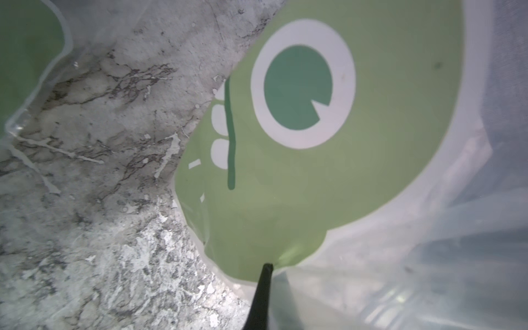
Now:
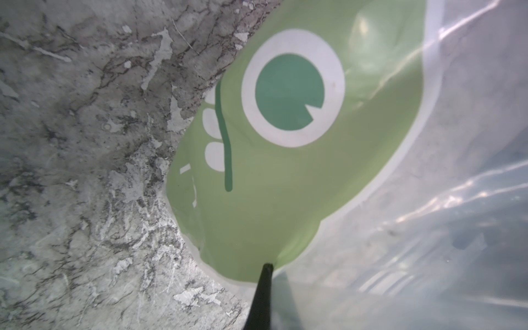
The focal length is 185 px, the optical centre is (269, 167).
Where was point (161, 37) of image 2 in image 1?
[172, 139]
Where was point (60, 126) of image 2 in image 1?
[88, 212]
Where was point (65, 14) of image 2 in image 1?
[104, 131]
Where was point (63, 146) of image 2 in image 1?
[88, 228]
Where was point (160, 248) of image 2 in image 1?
[159, 313]
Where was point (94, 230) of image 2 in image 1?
[103, 299]
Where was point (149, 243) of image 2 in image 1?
[150, 309]
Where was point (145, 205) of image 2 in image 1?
[149, 272]
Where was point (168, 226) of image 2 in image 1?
[168, 291]
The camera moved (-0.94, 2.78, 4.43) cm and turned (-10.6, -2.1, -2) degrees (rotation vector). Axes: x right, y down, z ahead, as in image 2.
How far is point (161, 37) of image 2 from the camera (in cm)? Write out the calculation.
Same point in image 1: (172, 139)
Lens distortion: small, but non-square pixels can throw off triangulation
Depth ≈ 14.2 cm
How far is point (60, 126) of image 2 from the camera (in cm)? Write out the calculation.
Same point in image 1: (88, 212)
Lens distortion: small
Corrected for the turn = (88, 212) rotated by (10.6, 2.1, 2) degrees = (104, 170)
Shift in x = 104 - 60 = 44 px
Pixels from centre = 104 - 269 = -165 px
Depth = (focal length * move right - pixels from centre * move ahead) / shift = (185 * (-0.94) - (-165) * 4.43) / 44 = (-173.9 - (-730.95)) / 44 = 557.05 / 44 = 12.7 cm
